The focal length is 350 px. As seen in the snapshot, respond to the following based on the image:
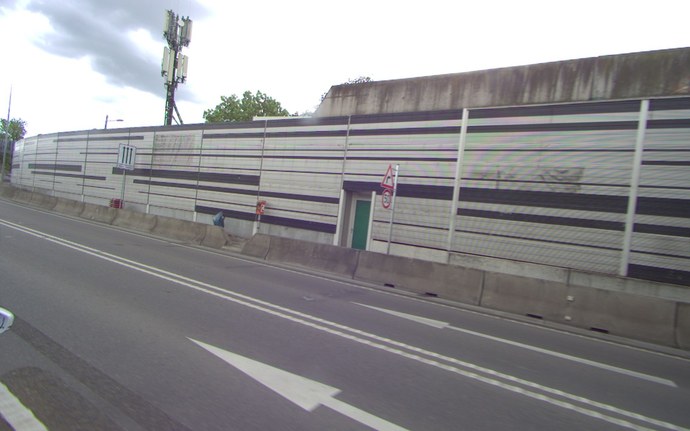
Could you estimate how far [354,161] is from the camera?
12162 millimetres

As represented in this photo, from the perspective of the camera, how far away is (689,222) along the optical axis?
775cm

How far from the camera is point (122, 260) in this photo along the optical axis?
856cm

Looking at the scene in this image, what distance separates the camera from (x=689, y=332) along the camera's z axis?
21.8 ft

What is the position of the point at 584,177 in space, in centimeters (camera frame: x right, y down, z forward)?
(588, -113, 876)

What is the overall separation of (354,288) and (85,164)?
2235cm

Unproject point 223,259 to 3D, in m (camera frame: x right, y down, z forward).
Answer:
(-3.87, 1.03, 11.13)

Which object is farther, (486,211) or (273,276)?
(486,211)

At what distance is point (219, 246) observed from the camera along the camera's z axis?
1339 centimetres

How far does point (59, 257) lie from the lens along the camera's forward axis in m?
7.85

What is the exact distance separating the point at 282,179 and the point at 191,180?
18.7ft

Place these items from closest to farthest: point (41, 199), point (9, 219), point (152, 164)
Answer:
1. point (9, 219)
2. point (152, 164)
3. point (41, 199)

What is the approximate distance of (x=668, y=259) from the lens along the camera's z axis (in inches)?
311

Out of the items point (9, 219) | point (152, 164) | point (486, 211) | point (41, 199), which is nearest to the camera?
point (486, 211)

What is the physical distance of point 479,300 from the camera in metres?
8.47

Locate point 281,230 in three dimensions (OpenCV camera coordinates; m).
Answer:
(-2.56, 0.18, 13.84)

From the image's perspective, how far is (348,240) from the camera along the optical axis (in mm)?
12881

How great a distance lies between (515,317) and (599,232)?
3.17 m

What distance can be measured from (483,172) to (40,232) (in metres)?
14.2

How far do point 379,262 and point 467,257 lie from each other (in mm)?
2524

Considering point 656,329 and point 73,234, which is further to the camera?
point 73,234

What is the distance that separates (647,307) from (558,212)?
110 inches

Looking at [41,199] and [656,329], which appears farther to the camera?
[41,199]
